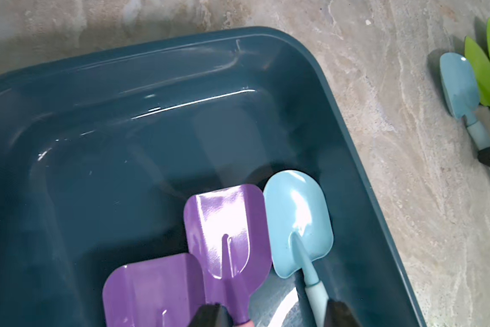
<question>From the camera's view, the space between the purple shovel @ (223, 216) and the light blue shovel @ (300, 230) lies on which side of the light blue shovel @ (300, 230), left or right?</question>
<answer>left</answer>
<question>If a detector's box for the light blue shovel @ (300, 230) landed squarely on the purple shovel @ (223, 216), is the box displaced to the right or left of where it belongs?</question>
<answer>left</answer>
